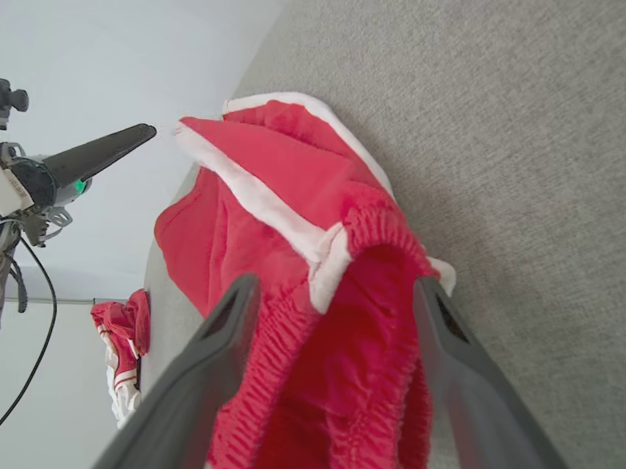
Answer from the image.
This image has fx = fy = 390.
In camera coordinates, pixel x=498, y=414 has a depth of 6.4 cm.
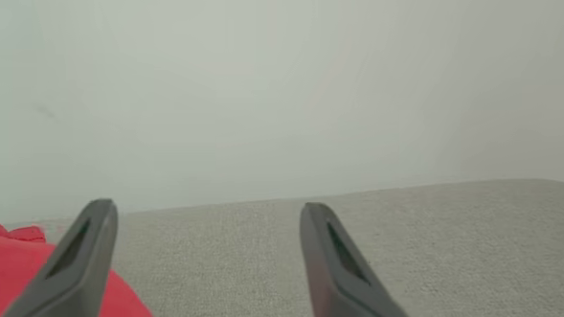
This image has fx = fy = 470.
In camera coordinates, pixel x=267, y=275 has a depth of 34.3 cm.
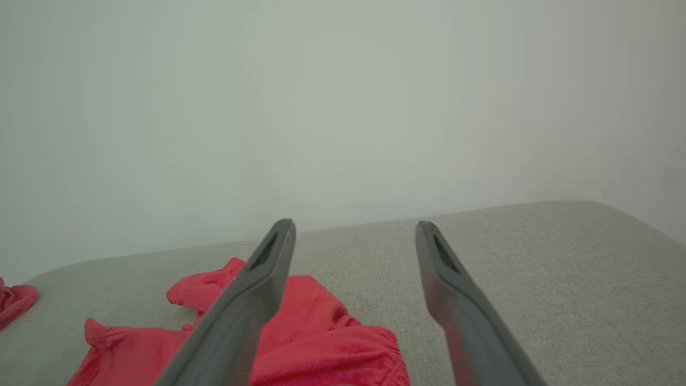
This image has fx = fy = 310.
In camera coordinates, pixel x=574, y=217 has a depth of 39.7 cm.
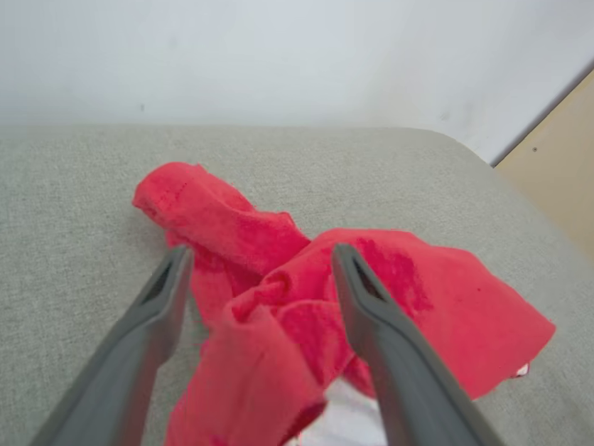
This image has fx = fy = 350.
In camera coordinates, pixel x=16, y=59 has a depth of 32.8 cm.
